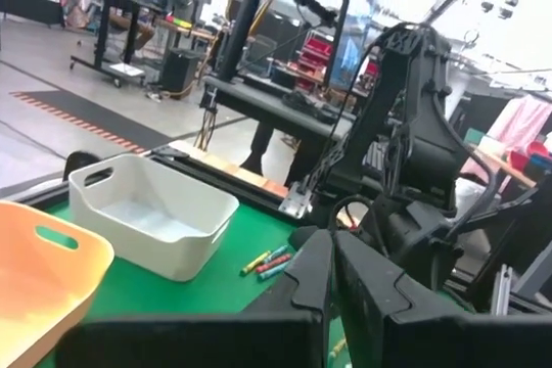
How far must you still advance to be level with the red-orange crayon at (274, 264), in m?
0.359 metres forward.
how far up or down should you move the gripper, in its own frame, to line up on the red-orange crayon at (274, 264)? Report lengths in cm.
You'd move 24.1 centimetres down.
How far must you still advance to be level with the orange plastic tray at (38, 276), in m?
0.192 metres forward.
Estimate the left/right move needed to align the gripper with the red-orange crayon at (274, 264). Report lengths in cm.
About 5.8 centimetres left, I think.
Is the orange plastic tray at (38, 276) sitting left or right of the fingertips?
Left!
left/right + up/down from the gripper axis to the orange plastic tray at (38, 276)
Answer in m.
Go 0.287 metres left and 0.149 metres down.
